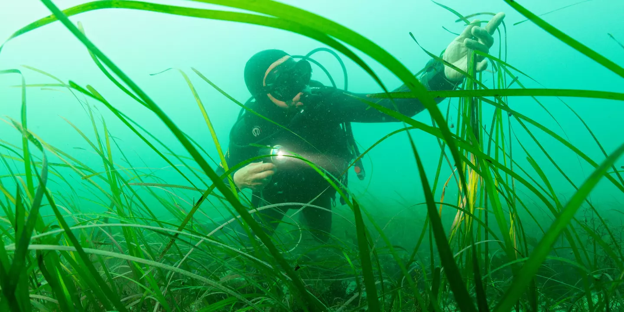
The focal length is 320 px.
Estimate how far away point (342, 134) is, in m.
1.185
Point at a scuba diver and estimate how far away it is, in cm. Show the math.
Location: (317, 130)
Edge pixels: (225, 180), (502, 15)
Size in the image = √((502 − 225)² + (180 − 15)²) = 322 px
True size ≈ 111.0 cm
Depth = focal length × true size ÷ size in the image = 320 × 111.0 ÷ 322 = 110.3 cm
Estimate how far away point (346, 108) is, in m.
1.141
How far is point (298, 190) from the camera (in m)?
1.155
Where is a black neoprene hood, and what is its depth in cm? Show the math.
Location: (259, 69)
Edge pixels: (247, 89), (273, 49)
Size in the image = √((273 − 247)² + (89 − 49)²) = 48 px
True size ≈ 16.7 cm
Depth = focal length × true size ÷ size in the image = 320 × 16.7 ÷ 48 = 111.3 cm
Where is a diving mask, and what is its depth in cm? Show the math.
Location: (287, 79)
Edge pixels: (269, 96), (307, 61)
Size in the image = √((307 − 269)² + (96 − 61)²) = 52 px
True size ≈ 17.6 cm
Depth = focal length × true size ÷ size in the image = 320 × 17.6 ÷ 52 = 108.3 cm
